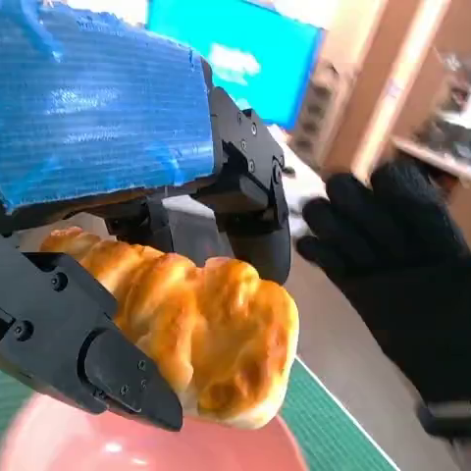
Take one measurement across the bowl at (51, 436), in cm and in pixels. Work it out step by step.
Real size ≈ 19.5 cm
Opposite edges: (6, 432), (289, 432)
Size in pixels = 289 - 6 = 283 px
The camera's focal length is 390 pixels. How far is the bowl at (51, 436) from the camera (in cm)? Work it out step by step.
Depth = focal length * real size / size in pixels = 390 * 19.5 / 283 = 26.9 cm
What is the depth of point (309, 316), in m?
1.945
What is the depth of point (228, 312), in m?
0.128
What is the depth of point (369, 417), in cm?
143.9
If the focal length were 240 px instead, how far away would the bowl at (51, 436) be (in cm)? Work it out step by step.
Depth = focal length * real size / size in pixels = 240 * 19.5 / 283 = 16.5 cm
